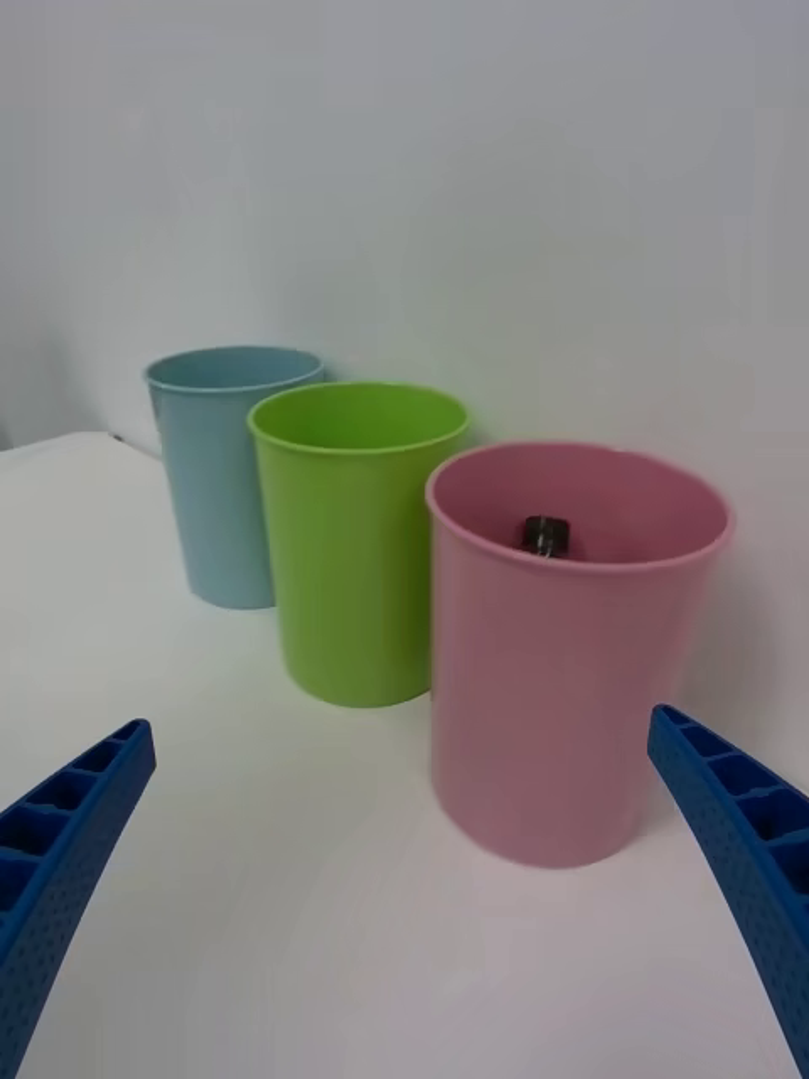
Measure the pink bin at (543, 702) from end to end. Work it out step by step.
Actual size ≈ 26.1 cm
Endpoints: (579, 445), (579, 864)
Size in the image = 864 − 445 = 419 px
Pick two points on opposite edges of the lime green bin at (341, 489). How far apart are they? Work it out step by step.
Actual size ≈ 26.4 cm
Endpoints: (358, 383), (358, 705)
Size in the image = 705 − 383 = 322 px
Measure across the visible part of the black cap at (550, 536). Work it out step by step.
Actual size ≈ 3.1 cm
Endpoints: (523, 536), (568, 536)
Size in the image = 568 − 523 = 45 px
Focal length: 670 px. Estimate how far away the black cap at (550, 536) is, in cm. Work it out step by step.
Distance = focal length × actual size ÷ size in the image = 670 × 3.1 ÷ 45 = 46.2 cm
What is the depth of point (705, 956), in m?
0.357
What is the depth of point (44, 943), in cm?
9.2
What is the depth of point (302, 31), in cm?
52.8
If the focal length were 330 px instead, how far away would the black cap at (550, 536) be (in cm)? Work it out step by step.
Distance = focal length × actual size ÷ size in the image = 330 × 3.1 ÷ 45 = 22.7 cm
